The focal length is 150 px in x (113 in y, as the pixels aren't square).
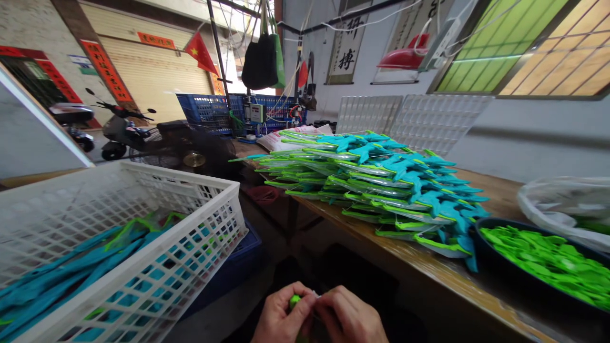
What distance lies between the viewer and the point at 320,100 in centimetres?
273.1

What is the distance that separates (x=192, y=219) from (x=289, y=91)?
67.88 inches

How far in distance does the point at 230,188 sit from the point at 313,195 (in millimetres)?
315

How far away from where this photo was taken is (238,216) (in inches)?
25.94

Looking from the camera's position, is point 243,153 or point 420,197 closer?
point 420,197

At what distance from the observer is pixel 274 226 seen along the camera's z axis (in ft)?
4.186

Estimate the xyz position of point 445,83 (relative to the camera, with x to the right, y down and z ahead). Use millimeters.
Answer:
(1568, -1244, 1602)

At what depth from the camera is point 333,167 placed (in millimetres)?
550

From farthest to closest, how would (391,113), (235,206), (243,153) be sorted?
(243,153)
(391,113)
(235,206)

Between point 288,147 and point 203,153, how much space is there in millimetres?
1199

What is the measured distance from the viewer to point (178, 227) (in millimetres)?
378

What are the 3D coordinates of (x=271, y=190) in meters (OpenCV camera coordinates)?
(-0.283, 0.262, 1.600)

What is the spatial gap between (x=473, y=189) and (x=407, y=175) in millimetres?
371

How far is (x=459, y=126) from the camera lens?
2.511ft

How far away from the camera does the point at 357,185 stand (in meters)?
0.489

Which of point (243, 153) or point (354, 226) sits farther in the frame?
point (243, 153)

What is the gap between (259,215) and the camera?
1380 mm

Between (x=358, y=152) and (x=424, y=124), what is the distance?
64.5 centimetres

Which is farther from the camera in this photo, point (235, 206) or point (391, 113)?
point (391, 113)

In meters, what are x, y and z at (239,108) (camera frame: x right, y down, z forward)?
(-0.549, -0.788, 1.419)

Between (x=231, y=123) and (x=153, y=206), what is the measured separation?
1.076m

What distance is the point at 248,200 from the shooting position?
1.514 metres

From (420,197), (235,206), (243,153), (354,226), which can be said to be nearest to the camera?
(420,197)
